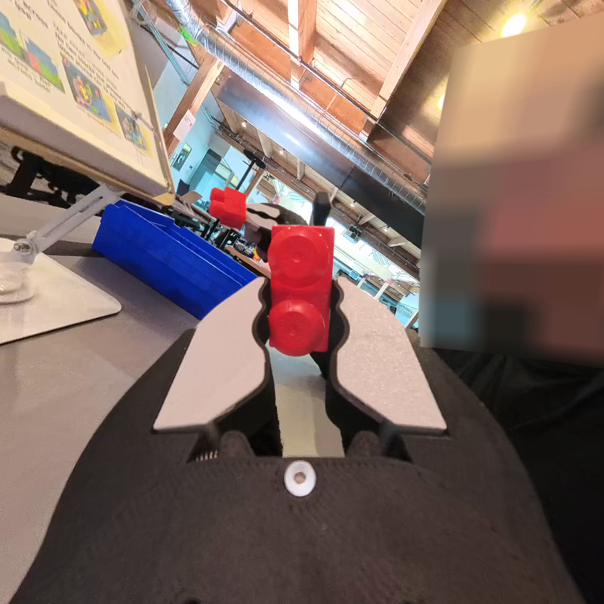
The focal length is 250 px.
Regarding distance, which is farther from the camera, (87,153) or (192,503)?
(87,153)

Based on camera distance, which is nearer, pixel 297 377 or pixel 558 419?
pixel 558 419

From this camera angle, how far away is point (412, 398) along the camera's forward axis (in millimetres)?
68

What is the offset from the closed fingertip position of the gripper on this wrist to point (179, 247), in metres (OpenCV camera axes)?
(-0.212, -0.085, 0.298)

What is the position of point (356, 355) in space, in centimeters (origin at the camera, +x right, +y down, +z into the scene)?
(1.8, 1.7, 8.1)

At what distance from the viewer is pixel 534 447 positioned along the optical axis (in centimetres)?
24.4

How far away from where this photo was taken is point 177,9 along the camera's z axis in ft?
10.03

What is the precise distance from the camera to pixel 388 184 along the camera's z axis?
3741mm

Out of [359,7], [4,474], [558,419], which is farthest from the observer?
[359,7]

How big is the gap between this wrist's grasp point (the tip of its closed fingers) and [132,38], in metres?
0.45

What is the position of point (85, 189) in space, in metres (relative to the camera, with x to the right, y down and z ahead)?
(-1.970, -1.023, 2.305)

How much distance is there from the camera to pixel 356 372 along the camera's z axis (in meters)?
0.07

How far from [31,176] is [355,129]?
387.5 cm

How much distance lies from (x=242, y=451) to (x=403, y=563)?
34 mm

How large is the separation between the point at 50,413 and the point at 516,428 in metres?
0.42

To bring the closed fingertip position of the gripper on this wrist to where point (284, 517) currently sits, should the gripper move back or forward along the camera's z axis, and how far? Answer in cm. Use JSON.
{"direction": "back", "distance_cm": 9.9}

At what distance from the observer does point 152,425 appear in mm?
62

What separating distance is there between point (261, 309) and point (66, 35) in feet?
1.05

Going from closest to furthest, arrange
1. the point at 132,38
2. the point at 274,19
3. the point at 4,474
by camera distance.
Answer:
the point at 4,474
the point at 132,38
the point at 274,19

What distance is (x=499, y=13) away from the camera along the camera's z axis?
1.99 m

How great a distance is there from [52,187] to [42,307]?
3.08 metres

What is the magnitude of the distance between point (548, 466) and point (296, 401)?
11.84 inches

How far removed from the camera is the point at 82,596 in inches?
1.44

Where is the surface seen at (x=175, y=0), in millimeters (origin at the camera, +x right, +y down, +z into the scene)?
(-1469, -3507, 2947)

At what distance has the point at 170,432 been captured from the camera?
0.06 metres

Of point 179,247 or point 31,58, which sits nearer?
point 31,58

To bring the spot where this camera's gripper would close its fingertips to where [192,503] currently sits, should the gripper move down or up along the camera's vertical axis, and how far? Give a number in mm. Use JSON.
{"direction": "down", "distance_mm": 46}
